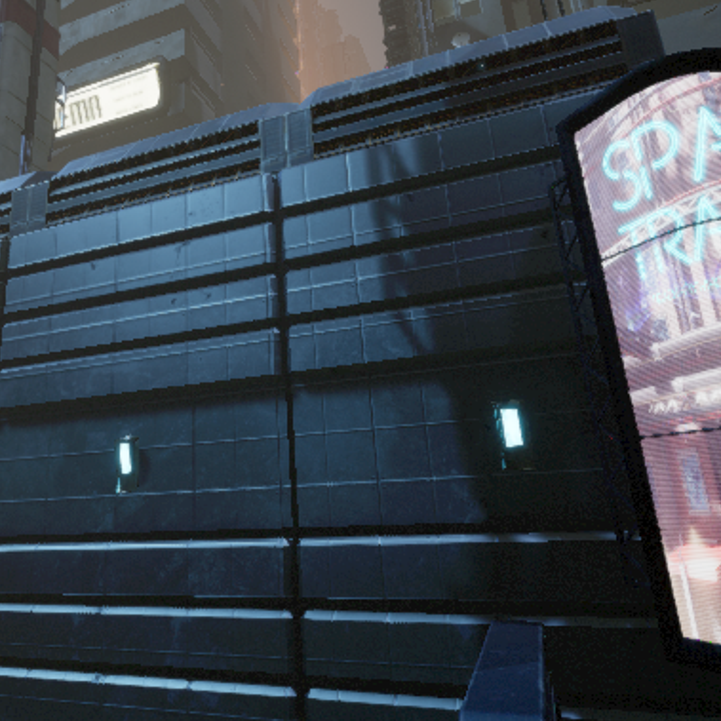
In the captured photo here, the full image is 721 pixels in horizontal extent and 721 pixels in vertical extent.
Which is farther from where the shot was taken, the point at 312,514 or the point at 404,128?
the point at 404,128

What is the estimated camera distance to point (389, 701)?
27.3 feet

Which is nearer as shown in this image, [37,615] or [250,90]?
[37,615]

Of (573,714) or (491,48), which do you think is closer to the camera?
(573,714)

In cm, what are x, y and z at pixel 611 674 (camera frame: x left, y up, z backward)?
(-278, -352, -776)

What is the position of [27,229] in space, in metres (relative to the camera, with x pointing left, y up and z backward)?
(7.13, 2.81, -11.98)

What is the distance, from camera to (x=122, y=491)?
10005 mm

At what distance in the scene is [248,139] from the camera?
10.9 m

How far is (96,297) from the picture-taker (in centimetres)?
1067

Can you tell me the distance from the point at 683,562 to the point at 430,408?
11.0ft

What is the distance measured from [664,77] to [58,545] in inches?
438

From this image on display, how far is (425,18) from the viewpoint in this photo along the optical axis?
22.6 meters

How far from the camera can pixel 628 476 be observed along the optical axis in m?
7.71

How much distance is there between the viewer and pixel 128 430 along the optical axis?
33.5 ft

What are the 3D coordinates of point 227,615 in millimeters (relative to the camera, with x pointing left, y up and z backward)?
(1985, -3647, -9001)

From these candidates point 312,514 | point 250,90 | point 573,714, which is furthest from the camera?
point 250,90

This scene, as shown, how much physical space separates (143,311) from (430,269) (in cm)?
502

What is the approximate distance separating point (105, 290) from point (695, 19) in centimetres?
1864

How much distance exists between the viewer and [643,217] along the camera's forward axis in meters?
8.51

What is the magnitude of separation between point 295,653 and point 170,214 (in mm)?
7371

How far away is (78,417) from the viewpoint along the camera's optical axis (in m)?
10.5

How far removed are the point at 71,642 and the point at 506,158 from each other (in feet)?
33.0

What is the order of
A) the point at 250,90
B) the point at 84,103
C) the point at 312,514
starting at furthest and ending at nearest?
the point at 250,90 > the point at 84,103 > the point at 312,514
